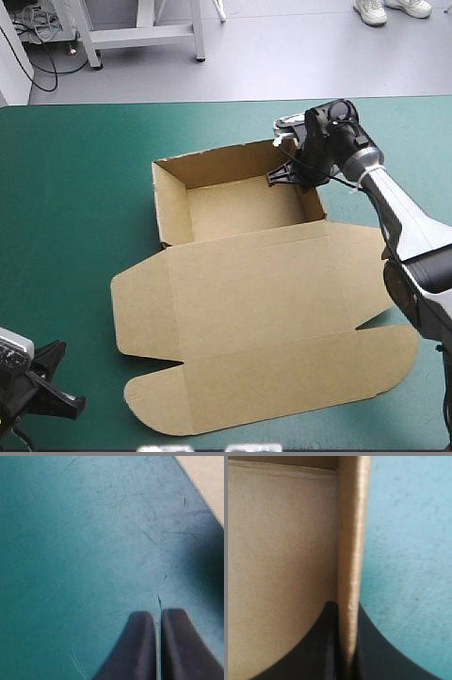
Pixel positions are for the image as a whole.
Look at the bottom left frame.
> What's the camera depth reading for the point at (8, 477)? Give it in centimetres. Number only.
30.1
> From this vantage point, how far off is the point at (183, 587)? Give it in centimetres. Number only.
24.7
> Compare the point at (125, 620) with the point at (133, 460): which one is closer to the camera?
point at (125, 620)
